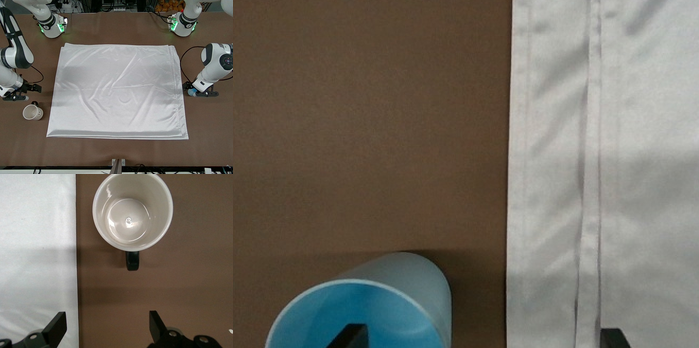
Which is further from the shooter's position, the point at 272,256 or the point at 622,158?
the point at 272,256

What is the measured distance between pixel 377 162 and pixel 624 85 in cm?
14.9

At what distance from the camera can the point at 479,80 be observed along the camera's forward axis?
0.24 metres

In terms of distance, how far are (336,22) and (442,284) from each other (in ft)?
0.52

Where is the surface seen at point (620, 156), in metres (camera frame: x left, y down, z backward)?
(-0.090, -0.010, -0.231)

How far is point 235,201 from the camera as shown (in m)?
0.26

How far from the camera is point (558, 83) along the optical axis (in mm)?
233

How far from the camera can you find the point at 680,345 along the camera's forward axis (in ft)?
0.77

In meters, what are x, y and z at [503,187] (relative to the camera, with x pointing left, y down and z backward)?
(-0.022, 0.008, -0.241)

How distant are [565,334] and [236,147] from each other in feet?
0.73

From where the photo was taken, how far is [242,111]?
0.25 meters

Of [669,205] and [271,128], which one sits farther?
[271,128]

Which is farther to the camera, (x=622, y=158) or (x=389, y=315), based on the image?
(x=389, y=315)

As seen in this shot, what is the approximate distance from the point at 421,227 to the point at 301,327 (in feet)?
0.27

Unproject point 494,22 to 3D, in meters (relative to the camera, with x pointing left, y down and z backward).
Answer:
(-0.017, -0.085, -0.235)

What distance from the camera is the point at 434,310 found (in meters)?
0.18

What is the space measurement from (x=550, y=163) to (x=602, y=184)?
3.3 centimetres

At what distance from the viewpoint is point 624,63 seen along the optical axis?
22.7 cm

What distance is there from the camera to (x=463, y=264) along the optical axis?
24.6 cm

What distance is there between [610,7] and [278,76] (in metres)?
0.19

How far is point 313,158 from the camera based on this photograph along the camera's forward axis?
25.0 centimetres
